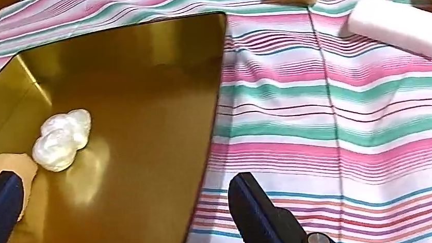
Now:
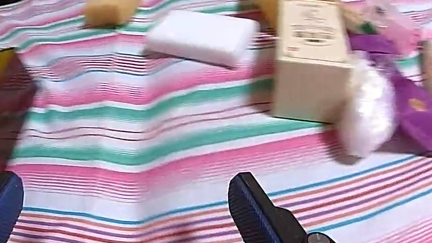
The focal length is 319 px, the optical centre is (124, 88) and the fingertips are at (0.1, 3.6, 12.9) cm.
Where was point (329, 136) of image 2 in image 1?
out of view
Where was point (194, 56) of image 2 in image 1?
[397, 43]
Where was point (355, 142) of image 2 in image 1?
out of view
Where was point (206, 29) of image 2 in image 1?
[404, 18]
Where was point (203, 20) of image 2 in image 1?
[399, 9]
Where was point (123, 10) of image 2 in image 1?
out of view
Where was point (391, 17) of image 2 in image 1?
out of view
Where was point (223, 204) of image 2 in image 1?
out of view
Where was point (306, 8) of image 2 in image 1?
out of view
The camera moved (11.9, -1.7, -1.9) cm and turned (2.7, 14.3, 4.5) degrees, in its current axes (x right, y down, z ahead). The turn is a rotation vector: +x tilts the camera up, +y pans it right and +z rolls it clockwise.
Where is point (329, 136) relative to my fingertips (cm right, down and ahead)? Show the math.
In image 1: out of view, so can't triangulate
Estimated depth ≈ 18.2 cm
Right of the camera ≈ 13.9 cm
Down from the camera ≈ 3.2 cm
Offset = (right, down, depth) - fingertips = (13.9, 3.2, 18.2) - (0.1, 3.6, 12.9) = (13.8, -0.4, 5.3) cm
Between the fingers? no
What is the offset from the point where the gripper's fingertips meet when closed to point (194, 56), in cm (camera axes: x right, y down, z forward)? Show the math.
In image 1: (397, 43)
Lens distortion: too large to triangulate
Estimated depth ≈ 27.7 cm
Right of the camera ≈ 6.3 cm
Down from the camera ≈ -2.9 cm
Offset = (right, down, depth) - fingertips = (6.3, -2.9, 27.7) - (0.1, 3.6, 12.9) = (6.2, -6.5, 14.8) cm
Between the fingers? no
